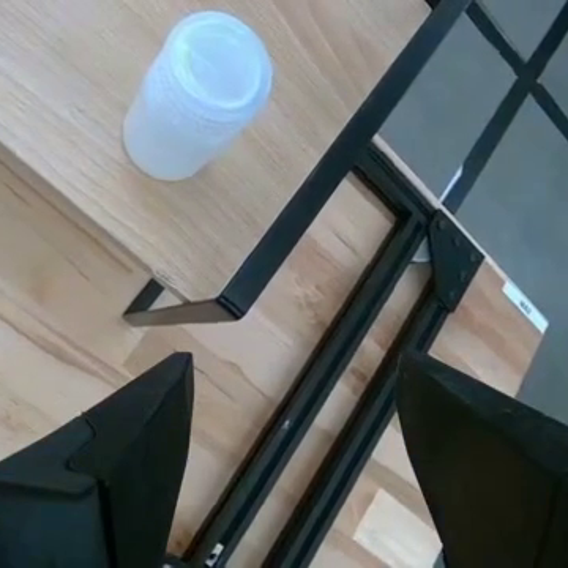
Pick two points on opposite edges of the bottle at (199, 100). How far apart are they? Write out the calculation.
True span ≈ 3.2 cm
Opposite edges: (149, 71), (243, 126)
Span in pixels = sqrt((243 - 149)^2 + (126 - 71)^2) = 109 px
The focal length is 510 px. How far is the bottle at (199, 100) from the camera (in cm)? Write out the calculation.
Depth = focal length * true span / span in pixels = 510 * 3.2 / 109 = 15.0 cm
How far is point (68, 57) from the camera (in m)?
0.18
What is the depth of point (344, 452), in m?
0.38
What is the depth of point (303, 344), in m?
0.39
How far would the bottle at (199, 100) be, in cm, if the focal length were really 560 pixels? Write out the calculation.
Depth = focal length * true span / span in pixels = 560 * 3.2 / 109 = 16.4 cm
